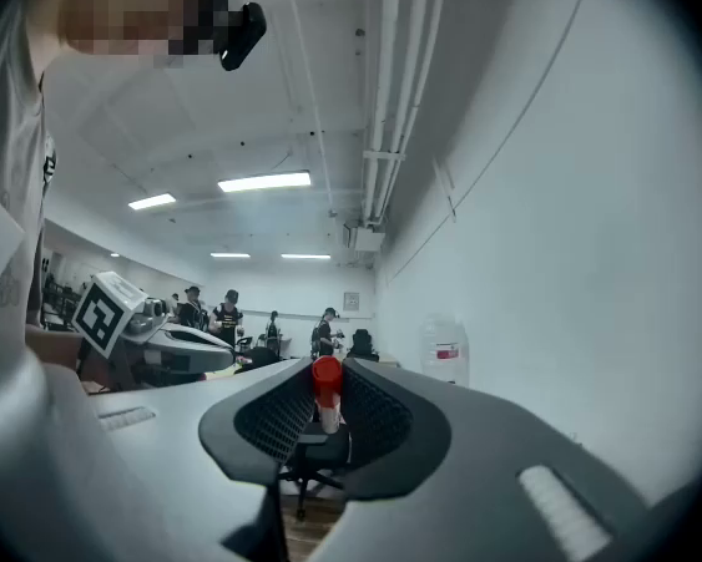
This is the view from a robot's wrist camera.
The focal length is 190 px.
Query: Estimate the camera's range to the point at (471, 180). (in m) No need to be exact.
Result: 1.06 m
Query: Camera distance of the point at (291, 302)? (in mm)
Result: 5263 mm
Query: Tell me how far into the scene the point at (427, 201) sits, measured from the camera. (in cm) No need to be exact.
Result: 184 cm
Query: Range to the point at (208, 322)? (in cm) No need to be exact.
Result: 258 cm
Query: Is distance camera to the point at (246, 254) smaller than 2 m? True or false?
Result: False
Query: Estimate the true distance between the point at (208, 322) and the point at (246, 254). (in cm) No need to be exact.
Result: 242 cm
